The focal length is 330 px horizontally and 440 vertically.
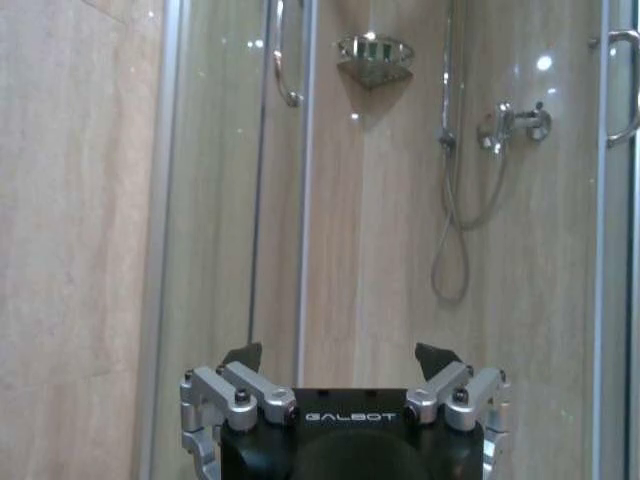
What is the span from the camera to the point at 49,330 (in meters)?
0.628

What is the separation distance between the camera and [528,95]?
99.6 cm

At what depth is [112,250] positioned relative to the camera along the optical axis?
70.3 cm

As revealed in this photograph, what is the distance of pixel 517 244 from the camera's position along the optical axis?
38.79 inches

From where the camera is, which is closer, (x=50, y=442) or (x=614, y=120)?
(x=614, y=120)

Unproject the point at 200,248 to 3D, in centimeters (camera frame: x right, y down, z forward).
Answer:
(-28.6, 0.6, 76.2)

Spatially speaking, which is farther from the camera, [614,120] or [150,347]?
[150,347]

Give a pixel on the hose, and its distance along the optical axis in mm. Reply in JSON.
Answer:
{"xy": [452, 220], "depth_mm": 1119}

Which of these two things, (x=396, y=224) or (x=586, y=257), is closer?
(x=586, y=257)

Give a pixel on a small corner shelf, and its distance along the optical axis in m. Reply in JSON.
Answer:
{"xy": [374, 52], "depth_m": 1.272}

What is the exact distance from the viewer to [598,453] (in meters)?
0.511

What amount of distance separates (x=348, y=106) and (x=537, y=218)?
73.4 cm

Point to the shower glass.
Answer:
[220,200]

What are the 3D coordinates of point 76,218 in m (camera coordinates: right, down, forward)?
(-0.499, -0.040, 0.657)

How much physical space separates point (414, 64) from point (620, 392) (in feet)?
3.375

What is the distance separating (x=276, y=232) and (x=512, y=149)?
0.770 metres

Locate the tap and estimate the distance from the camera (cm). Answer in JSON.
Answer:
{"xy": [510, 122], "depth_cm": 97.2}

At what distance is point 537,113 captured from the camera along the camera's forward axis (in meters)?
0.967

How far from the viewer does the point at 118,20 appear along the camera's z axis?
2.329ft

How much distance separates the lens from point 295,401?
0.130 m

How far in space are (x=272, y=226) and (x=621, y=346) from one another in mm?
833
